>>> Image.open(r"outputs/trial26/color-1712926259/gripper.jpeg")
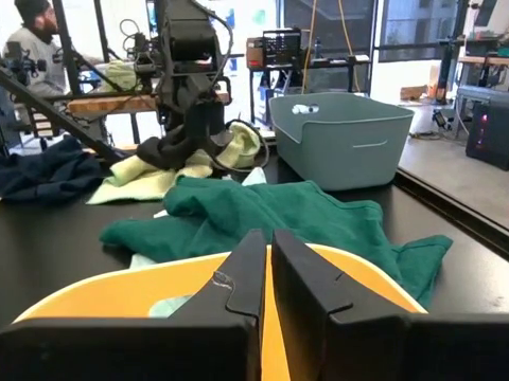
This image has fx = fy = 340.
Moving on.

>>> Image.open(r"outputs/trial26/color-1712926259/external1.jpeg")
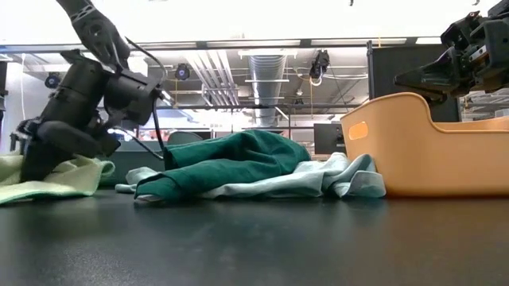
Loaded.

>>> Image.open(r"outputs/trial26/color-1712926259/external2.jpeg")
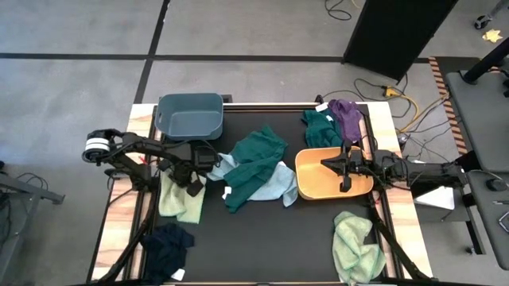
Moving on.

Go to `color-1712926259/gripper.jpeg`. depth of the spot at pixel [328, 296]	6.6 cm
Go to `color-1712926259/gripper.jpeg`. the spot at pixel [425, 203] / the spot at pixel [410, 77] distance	484.3 cm
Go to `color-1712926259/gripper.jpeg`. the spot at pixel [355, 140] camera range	52.9 cm
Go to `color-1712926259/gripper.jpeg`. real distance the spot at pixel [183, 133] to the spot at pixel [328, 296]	51.3 cm
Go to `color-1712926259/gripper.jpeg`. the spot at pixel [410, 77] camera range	473.9 cm
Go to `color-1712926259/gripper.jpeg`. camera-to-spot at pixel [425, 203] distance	54.0 cm
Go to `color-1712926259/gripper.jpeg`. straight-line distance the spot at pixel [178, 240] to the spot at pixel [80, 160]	38.4 cm
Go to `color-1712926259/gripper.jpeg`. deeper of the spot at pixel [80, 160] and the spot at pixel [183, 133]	the spot at pixel [80, 160]
